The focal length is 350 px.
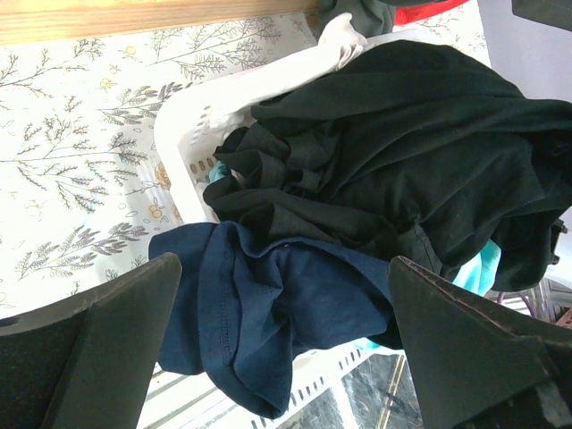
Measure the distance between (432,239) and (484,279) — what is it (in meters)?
0.098

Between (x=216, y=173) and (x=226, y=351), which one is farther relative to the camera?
(x=216, y=173)

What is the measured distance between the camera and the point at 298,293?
0.828ft

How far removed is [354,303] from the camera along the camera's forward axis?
253 mm

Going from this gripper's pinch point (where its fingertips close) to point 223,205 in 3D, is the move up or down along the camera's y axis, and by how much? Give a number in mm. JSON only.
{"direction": "up", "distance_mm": 30}

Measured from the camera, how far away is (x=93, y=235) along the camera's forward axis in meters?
0.315

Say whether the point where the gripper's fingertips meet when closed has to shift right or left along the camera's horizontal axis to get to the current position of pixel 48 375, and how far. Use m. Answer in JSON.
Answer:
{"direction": "left", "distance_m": 0.045}

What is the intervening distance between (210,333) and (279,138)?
155 mm

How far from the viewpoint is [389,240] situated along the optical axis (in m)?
0.259

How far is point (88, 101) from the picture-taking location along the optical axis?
0.316 m

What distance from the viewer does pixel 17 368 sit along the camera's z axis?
0.202ft

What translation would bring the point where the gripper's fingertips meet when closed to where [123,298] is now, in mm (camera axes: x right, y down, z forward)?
(-44, 5, -48)

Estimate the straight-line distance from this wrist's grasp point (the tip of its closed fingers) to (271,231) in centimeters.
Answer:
10.5

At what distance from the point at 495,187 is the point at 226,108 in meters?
0.220

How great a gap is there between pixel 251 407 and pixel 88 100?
0.981ft

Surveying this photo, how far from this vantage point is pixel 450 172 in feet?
0.865

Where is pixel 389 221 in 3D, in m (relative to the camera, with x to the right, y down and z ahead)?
(0.080, 0.001, 0.276)

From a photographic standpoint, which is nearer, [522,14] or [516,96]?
[522,14]

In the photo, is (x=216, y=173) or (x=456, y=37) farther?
(x=456, y=37)

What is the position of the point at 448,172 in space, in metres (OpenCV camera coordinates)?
(0.122, -0.036, 0.264)

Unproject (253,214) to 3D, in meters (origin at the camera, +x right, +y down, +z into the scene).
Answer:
(-0.026, -0.004, 0.261)

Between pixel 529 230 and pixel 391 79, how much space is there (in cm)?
21.8

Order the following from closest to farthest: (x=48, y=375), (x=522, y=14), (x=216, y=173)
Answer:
(x=48, y=375) < (x=522, y=14) < (x=216, y=173)

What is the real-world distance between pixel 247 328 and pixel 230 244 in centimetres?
6.1

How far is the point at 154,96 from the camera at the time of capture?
1.132ft

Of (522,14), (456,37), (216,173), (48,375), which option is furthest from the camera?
(456,37)

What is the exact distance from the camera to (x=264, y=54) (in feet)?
1.344
